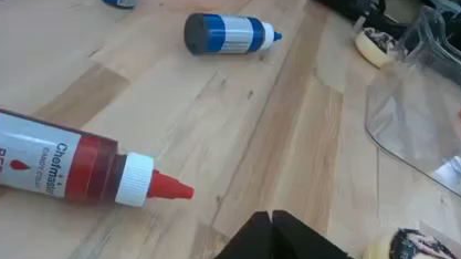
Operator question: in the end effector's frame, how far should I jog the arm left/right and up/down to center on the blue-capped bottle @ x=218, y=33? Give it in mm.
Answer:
Move the gripper 31 mm left and 56 mm up.
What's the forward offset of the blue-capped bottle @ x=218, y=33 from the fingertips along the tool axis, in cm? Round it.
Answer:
About 25 cm along the axis.
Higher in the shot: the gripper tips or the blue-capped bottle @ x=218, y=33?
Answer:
In the shot, the blue-capped bottle @ x=218, y=33 appears higher than the gripper tips.
